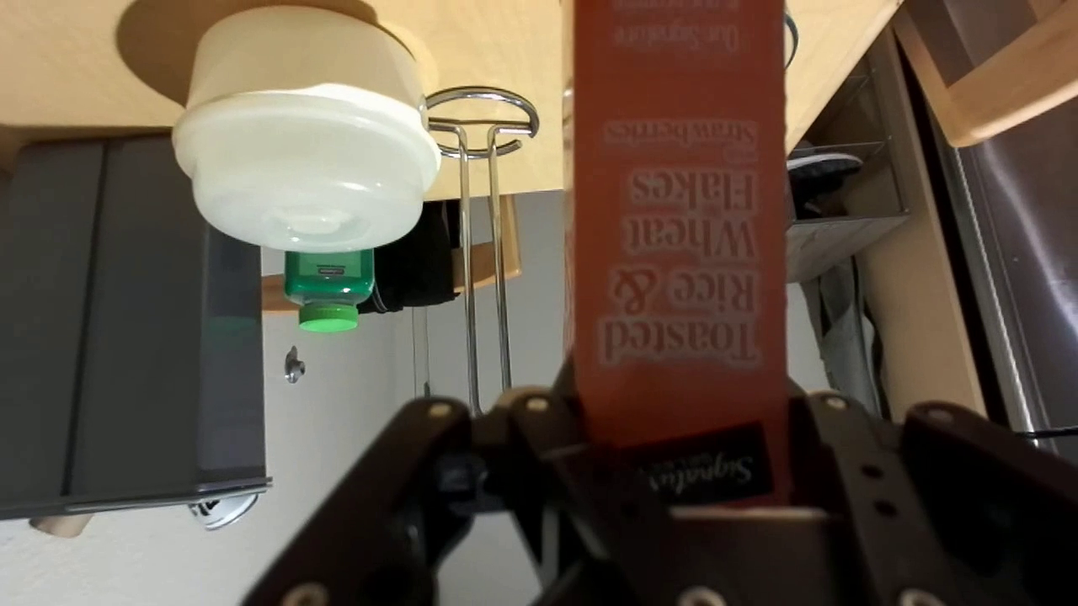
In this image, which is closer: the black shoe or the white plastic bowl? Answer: the white plastic bowl
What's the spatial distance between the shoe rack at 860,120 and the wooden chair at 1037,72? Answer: 142.3 cm
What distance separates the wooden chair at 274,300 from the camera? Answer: 95.7 cm
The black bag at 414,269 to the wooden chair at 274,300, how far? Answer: 23.7 cm
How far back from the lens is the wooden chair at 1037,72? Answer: 49.5 cm
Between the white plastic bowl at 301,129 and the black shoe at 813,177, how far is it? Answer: 163.8 cm
